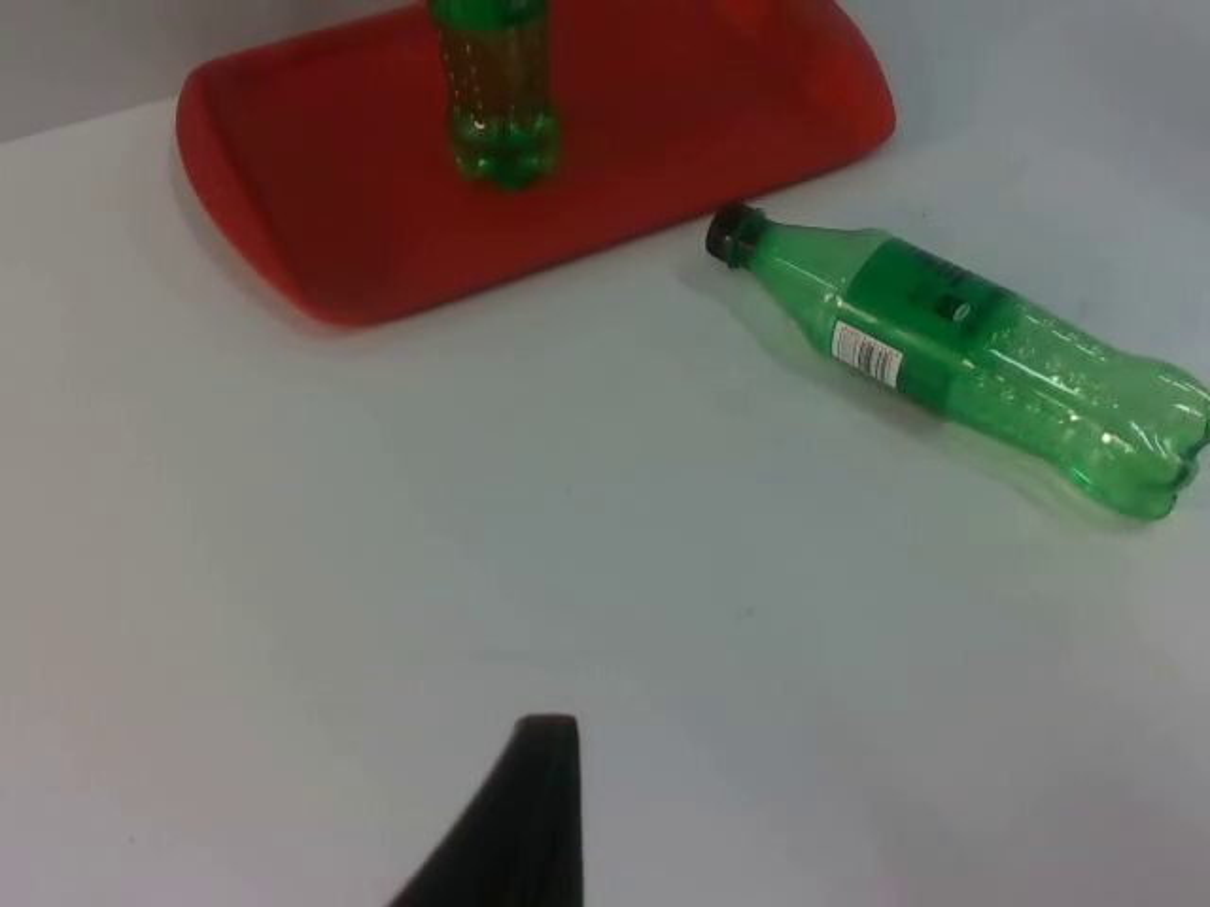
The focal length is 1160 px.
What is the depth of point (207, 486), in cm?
50.9
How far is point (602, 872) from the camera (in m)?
0.399
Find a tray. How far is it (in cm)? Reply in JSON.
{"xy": [700, 104], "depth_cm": 68.2}
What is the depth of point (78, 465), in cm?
51.7
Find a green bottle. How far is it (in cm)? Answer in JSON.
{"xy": [1120, 420], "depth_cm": 48.0}
